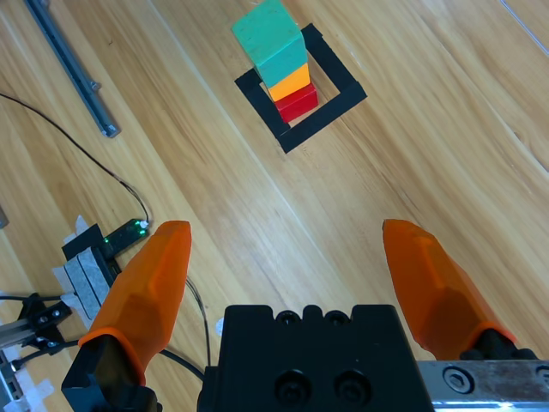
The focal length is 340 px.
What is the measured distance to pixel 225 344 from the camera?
0.07 m

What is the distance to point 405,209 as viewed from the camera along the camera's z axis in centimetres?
33.3

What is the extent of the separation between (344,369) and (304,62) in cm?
25.2

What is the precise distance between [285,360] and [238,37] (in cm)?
23.8

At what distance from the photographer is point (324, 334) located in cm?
7.6

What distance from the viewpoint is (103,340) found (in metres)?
0.08

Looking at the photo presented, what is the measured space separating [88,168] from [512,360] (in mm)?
433

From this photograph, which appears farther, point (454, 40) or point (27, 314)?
point (27, 314)

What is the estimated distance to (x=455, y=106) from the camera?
32.8cm

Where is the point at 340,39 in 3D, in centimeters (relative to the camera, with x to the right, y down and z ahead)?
(6.9, -18.2, 35.2)

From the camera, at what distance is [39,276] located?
15.93 inches

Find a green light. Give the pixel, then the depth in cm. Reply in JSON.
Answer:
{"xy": [124, 234], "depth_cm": 37.1}

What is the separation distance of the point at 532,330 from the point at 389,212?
167mm

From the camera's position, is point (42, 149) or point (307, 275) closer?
point (307, 275)

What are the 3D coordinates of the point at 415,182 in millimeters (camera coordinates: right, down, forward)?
(140, -30, 332)

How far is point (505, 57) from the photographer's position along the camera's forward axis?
12.66 inches

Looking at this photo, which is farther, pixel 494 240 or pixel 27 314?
pixel 27 314

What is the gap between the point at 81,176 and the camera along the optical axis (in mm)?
400
